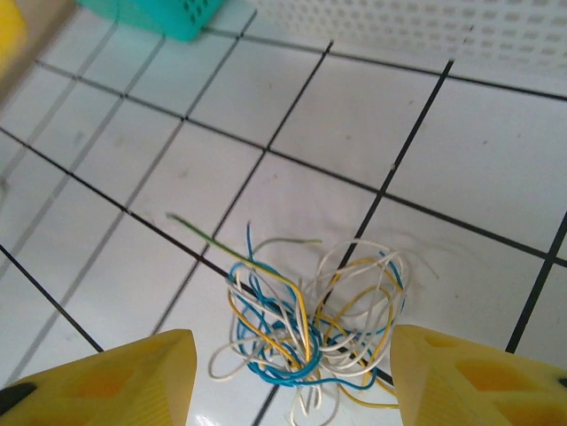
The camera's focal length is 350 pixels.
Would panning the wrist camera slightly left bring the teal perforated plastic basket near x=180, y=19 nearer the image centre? Yes.
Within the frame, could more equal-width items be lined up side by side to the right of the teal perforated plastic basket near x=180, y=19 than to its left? Yes.
